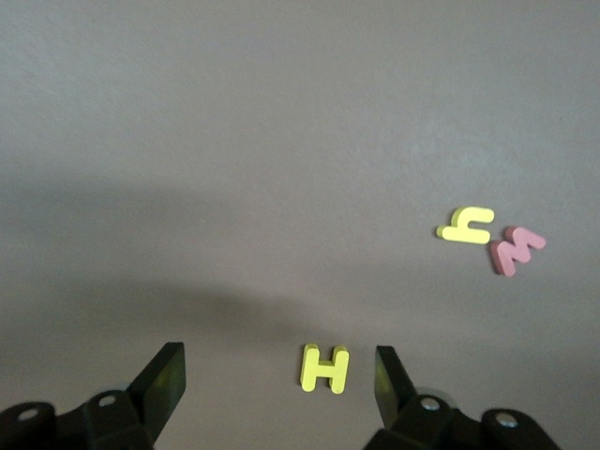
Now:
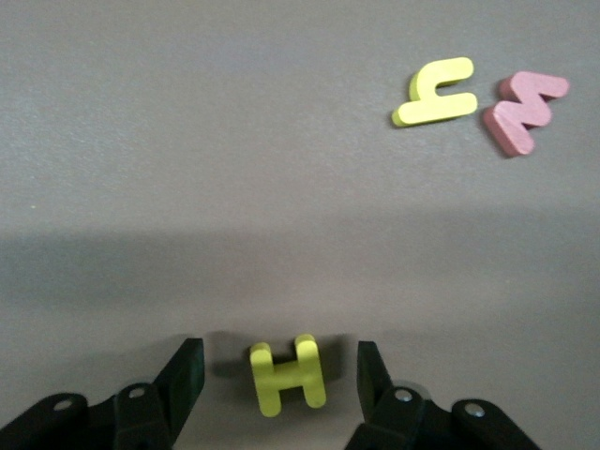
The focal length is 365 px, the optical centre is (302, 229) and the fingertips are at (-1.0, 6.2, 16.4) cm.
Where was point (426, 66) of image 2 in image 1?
[466, 208]
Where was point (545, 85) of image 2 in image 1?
[532, 239]
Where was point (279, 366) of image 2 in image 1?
[321, 361]
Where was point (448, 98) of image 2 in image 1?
[473, 231]
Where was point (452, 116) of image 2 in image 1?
[472, 242]
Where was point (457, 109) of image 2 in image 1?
[477, 238]
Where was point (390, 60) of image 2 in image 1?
[445, 196]
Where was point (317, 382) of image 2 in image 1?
[342, 377]
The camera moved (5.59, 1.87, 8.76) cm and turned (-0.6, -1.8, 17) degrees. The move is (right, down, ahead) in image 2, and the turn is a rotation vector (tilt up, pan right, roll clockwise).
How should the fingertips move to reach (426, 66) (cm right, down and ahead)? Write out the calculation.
Same point in image 1: (466, 208)
Lens distortion: small
With the camera's turn undone = (466, 208) rotated by (0.6, 1.8, -17) degrees = (466, 154)
Disparity in y = 154 - 66 = 88 px
Pixels from centre = 154 - 229 = -75 px
Depth = (focal length * move down - pixels from centre * move ahead) / disparity = (365 * 1.87 - (-75) * 8.76) / 88 = (682.55 - (-657)) / 88 = 1339.55 / 88 = 15.2 cm
Right of the camera = (x - centre x) * depth / focal length = (426 - 302) * 15.2 / 365 = 5.2 cm
Down from the camera = (y - centre y) * depth / focal length = (66 - 229) * 15.2 / 365 = -6.8 cm
From the fingertips = (right, down, depth) - fingertips = (5.2, -6.8, 15.2) - (-1.0, 6.2, 16.4) = (6.2, -13.0, -1.2) cm
Between the fingers? no
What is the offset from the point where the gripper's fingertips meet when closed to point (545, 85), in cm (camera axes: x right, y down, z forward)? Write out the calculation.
Same point in image 1: (532, 239)
Lens distortion: small
With the camera's turn undone = (532, 239) rotated by (0.6, 1.8, -17) degrees = (540, 165)
Disparity in y = 165 - 85 = 80 px
Pixels from centre = 165 - 229 = -64 px
Depth = (focal length * move down - pixels from centre * move ahead) / disparity = (365 * 1.87 - (-64) * 8.76) / 80 = (682.55 - (-560.64)) / 80 = 1243.19 / 80 = 15.5 cm
Right of the camera = (x - centre x) * depth / focal length = (545 - 302) * 15.5 / 365 = 10.3 cm
Down from the camera = (y - centre y) * depth / focal length = (85 - 229) * 15.5 / 365 = -6.1 cm
From the fingertips = (right, down, depth) - fingertips = (10.3, -6.1, 15.5) - (-1.0, 6.2, 16.4) = (11.3, -12.3, -0.9) cm
Between the fingers? no
